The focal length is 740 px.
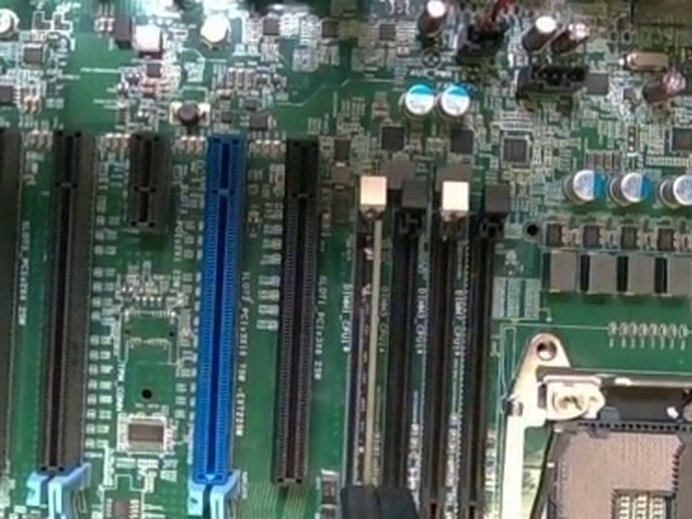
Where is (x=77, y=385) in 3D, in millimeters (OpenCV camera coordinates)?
(-72, 34, 195)

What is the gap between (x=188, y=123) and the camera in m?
0.198

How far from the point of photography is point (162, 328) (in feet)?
0.650

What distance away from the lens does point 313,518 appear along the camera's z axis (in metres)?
0.200

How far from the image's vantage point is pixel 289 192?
19.3 centimetres

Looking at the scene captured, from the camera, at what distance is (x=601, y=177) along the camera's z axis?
0.643 feet

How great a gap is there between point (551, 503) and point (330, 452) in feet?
0.201

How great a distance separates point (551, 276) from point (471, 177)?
0.111 ft

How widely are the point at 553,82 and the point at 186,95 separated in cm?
9.9

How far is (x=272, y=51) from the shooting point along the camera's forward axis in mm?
199

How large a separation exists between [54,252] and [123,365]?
36 millimetres

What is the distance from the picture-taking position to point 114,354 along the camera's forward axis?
19.8cm

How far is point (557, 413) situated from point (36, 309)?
0.143 metres

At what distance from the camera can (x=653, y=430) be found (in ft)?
0.661

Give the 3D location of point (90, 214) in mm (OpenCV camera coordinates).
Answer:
(-69, -12, 196)

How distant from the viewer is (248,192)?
0.199 m

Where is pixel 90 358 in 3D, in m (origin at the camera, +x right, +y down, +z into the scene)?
(-0.070, 0.027, 0.197)

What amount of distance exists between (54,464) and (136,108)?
0.097 meters
